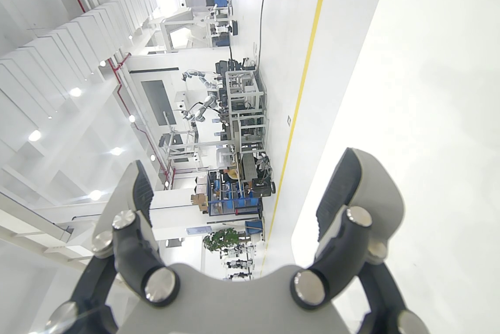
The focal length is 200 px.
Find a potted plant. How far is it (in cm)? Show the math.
Pixel: (220, 237)
Edges: (204, 245), (239, 233)
Size in the image = √((239 − 204)² + (245 − 233)²) = 37 px
True size ≈ 116.5 cm
Depth = focal length × true size / size in the image = 200 × 116.5 / 37 = 629.7 cm
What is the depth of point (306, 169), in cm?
236.6
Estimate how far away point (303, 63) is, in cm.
213.5
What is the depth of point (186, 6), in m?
6.11
